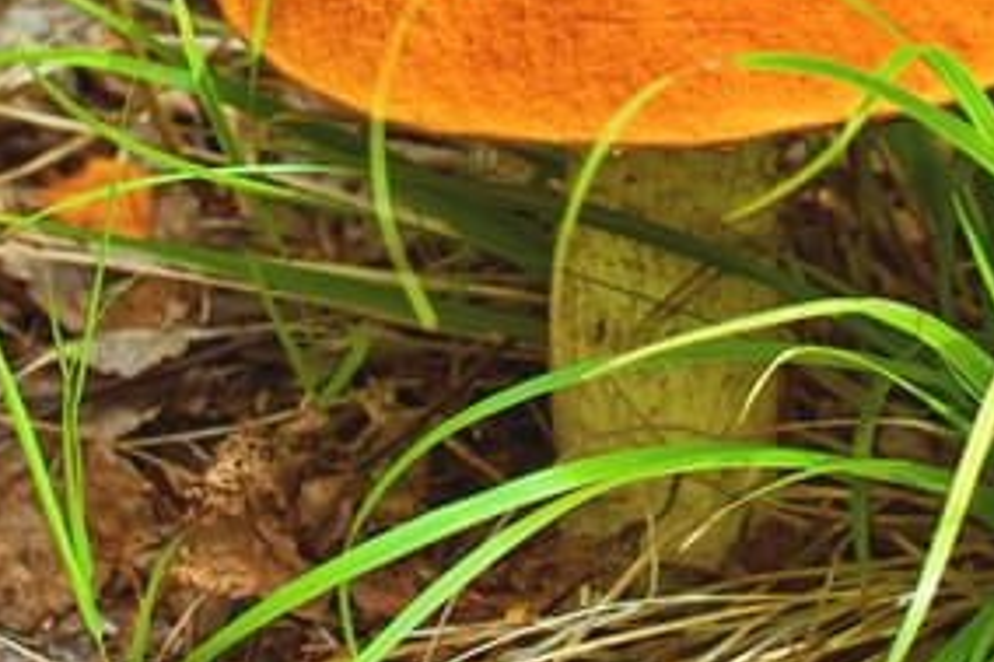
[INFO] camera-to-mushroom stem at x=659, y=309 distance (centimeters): 49.7
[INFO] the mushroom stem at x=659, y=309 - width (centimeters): 3.5
